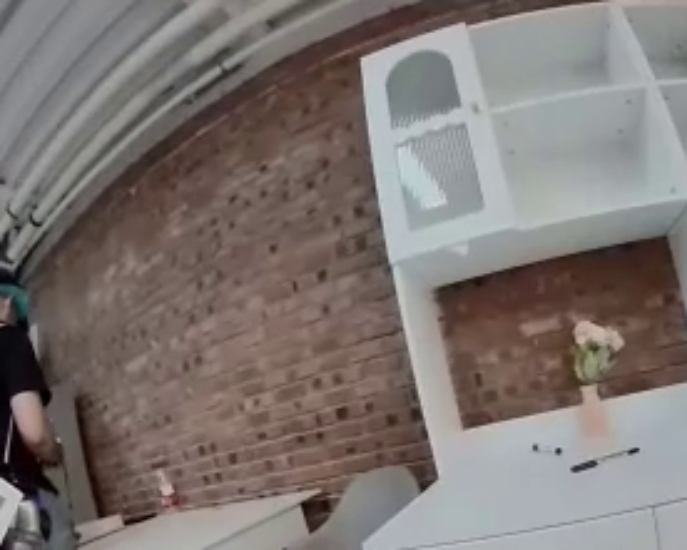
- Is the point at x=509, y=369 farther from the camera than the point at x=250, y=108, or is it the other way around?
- The point at x=250, y=108.
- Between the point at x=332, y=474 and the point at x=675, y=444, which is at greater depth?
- The point at x=332, y=474.
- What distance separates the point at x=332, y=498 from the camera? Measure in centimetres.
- 121cm.
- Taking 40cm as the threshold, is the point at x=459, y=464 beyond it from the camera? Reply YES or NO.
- YES.
